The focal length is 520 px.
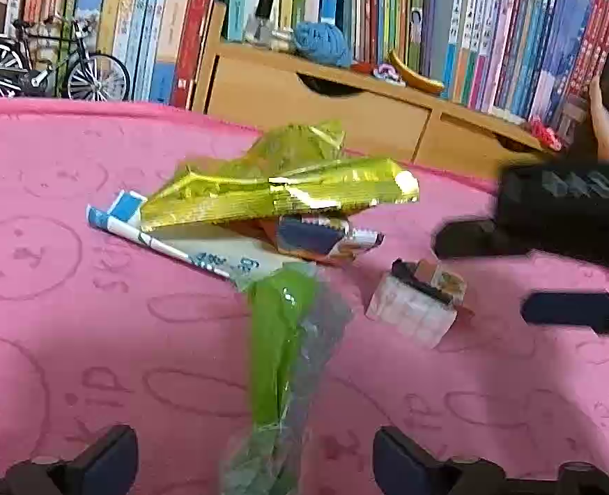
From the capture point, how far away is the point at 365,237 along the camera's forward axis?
10.59 inches

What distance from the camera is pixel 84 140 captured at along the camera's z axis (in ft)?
1.234

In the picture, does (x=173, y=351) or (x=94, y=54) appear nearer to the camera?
(x=173, y=351)

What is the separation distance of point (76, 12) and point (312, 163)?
34.6 centimetres

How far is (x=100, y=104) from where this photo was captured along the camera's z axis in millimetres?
434

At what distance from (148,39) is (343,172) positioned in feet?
1.050

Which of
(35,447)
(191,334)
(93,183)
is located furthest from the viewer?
(93,183)

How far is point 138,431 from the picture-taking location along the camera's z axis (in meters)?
0.167

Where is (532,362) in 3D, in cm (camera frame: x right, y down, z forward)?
(13.6, 6.5, 28.4)

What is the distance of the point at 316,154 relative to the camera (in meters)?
0.280

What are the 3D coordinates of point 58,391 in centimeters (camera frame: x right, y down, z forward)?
(-8.9, 5.1, 17.0)

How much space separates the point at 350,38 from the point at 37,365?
0.492 meters

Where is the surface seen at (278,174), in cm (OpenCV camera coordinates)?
(-1.3, -3.6, 25.8)

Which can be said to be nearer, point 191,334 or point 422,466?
point 422,466

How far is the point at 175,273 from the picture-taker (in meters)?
0.255

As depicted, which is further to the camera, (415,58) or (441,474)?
(415,58)

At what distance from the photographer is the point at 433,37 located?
540 millimetres

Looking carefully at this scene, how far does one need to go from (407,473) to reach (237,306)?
0.496 feet

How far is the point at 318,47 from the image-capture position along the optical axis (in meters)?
0.499

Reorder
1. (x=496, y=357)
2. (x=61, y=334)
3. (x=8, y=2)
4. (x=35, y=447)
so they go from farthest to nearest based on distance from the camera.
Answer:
1. (x=8, y=2)
2. (x=496, y=357)
3. (x=61, y=334)
4. (x=35, y=447)

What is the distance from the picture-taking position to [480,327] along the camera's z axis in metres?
0.301

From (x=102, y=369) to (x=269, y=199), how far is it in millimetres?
113

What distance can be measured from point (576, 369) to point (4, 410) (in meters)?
0.312
